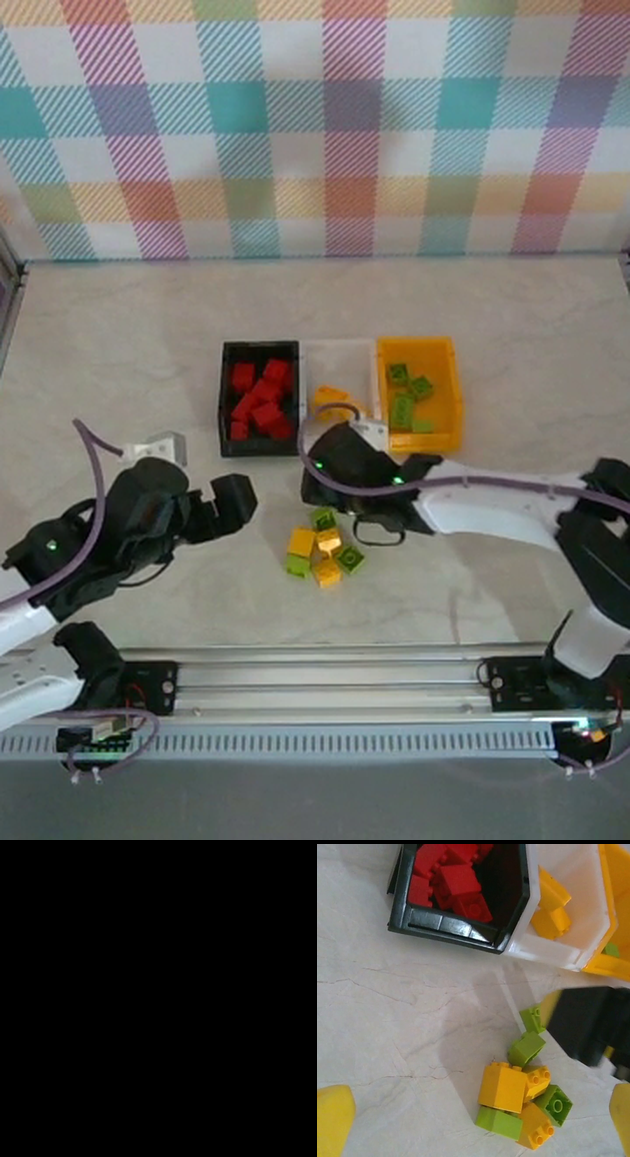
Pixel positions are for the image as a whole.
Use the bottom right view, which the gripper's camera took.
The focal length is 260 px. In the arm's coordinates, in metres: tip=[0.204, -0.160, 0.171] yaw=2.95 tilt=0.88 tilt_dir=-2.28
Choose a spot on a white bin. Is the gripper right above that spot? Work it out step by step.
White bin: pixel (581, 883)
Spot straight below the gripper: (389, 1085)
Error right in the image ≈ 0.208 m
Error up in the image ≈ 0.248 m
Image right, in the arm's axes = (cos(yaw), sin(yaw)) = (cos(2.95), sin(2.95)) = (-0.982, 0.190)
Image up, in the arm's axes = (-sin(yaw), cos(yaw)) = (-0.190, -0.982)
Move = error right × image right + error up × image up = 0.208 × (-0.982, 0.190) + 0.248 × (-0.190, -0.982) = (-0.251, -0.204) m
New position = tip + move = (0.204, -0.160) + (-0.251, -0.204) = (-0.047, -0.364) m
Length of the move = √((-0.251)² + (-0.204)²) = 0.323 m
Lined up (within 0.02 m)? 0.323 ≥ 0.02, so no
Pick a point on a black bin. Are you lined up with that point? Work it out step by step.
Black bin: pixel (447, 925)
Spot straight below the gripper: (389, 1085)
Error right in the image ≈ 0.031 m
Error up in the image ≈ 0.144 m
Image right, in the arm's axes = (cos(yaw), sin(yaw)) = (cos(2.95), sin(2.95)) = (-0.982, 0.190)
Image up, in the arm's axes = (-sin(yaw), cos(yaw)) = (-0.190, -0.982)
Move = error right × image right + error up × image up = 0.031 × (-0.982, 0.190) + 0.144 × (-0.190, -0.982) = (-0.058, -0.136) m
New position = tip + move = (0.204, -0.160) + (-0.058, -0.136) = (0.146, -0.296) m
Length of the move = √((-0.058)² + (-0.136)²) = 0.148 m
Lined up (within 0.02 m)? 0.148 ≥ 0.02, so no
